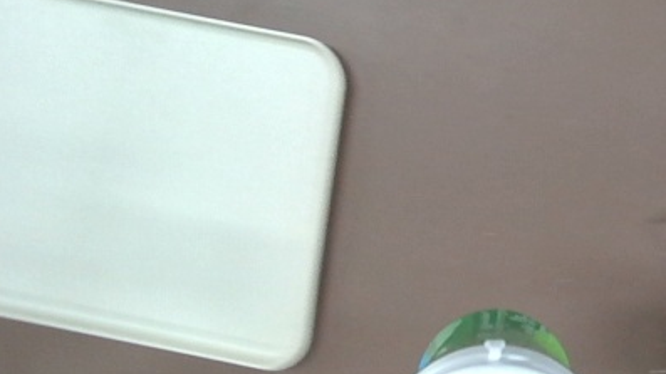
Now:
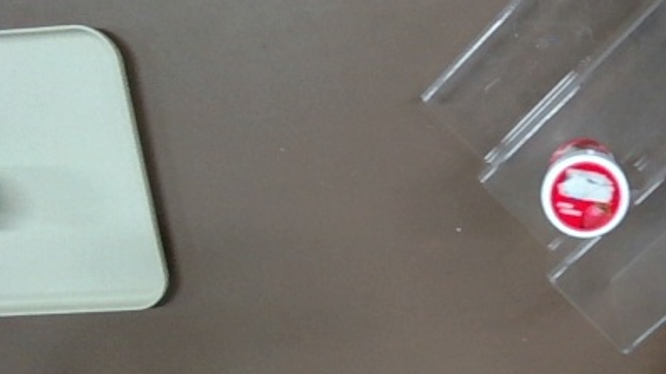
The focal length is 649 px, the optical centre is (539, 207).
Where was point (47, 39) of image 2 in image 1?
[265, 41]
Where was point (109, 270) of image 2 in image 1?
[239, 313]
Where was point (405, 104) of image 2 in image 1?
[645, 221]
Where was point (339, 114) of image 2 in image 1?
[569, 213]
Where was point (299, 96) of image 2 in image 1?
[531, 181]
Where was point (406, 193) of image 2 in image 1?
[615, 318]
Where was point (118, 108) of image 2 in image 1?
[318, 137]
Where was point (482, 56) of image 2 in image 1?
out of view
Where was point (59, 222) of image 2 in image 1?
[200, 243]
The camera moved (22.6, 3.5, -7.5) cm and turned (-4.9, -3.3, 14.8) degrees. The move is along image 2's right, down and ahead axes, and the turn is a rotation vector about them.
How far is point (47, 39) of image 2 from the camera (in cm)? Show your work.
Match in image 1: (265, 41)
Lens distortion: too large to triangulate
Depth: about 57.2 cm
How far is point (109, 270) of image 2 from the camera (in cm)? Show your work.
Match in image 1: (239, 313)
Lens distortion: small
Without the rotation = (239, 313) rotated by (4.9, 3.3, -14.8) degrees = (315, 321)
Parallax in x = 315 - 109 = 206 px
Pixels from centre = 315 - 539 = -224 px
Depth = (focal length * move right - pixels from centre * move ahead) / parallax = (649 * 22.6 - (-224) * (-7.5)) / 206 = (14667.4 - 1680) / 206 = 12987.4 / 206 = 63.0 cm
